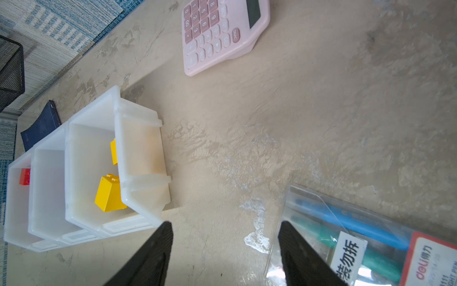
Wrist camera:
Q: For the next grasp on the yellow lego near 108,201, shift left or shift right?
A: Left.
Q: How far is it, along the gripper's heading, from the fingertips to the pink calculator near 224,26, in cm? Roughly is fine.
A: 20 centimeters.
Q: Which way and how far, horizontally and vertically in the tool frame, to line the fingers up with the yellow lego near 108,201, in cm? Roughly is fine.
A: 16 centimeters left and 9 centimeters down.
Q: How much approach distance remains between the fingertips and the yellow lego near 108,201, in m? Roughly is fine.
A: 0.11 meters.
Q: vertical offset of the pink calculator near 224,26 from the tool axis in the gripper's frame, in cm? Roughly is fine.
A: 12 centimeters up.
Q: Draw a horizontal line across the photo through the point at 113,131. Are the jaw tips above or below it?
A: Below.
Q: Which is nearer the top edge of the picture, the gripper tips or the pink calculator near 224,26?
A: The pink calculator near 224,26.
